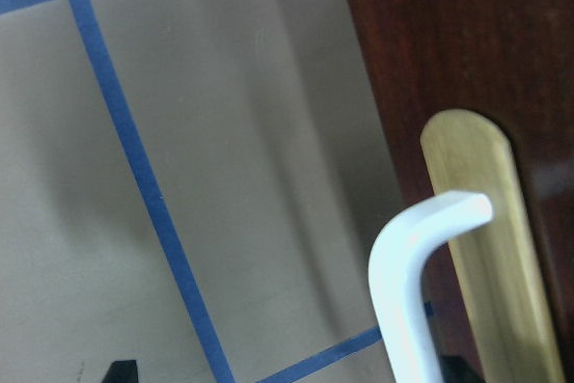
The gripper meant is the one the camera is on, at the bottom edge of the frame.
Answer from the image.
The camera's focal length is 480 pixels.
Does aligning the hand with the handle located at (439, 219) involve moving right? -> yep
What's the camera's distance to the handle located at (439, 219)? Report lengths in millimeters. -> 133 mm
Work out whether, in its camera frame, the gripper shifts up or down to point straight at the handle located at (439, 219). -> up
